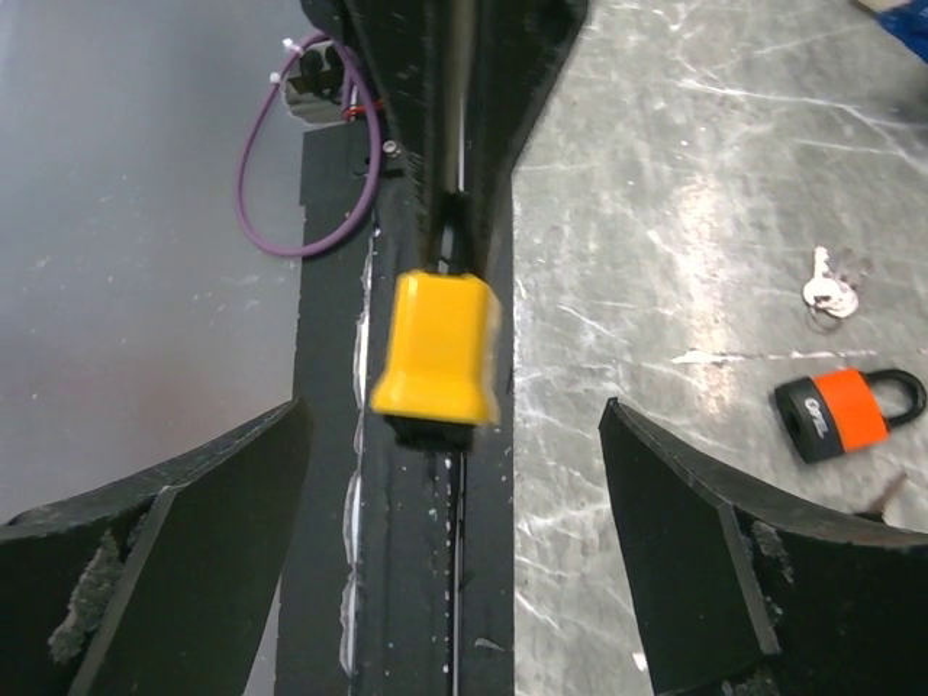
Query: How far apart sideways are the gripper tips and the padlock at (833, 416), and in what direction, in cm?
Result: For the padlock at (833, 416): 19.6 cm right.
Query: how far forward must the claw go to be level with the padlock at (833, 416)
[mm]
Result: About 84 mm, forward only.
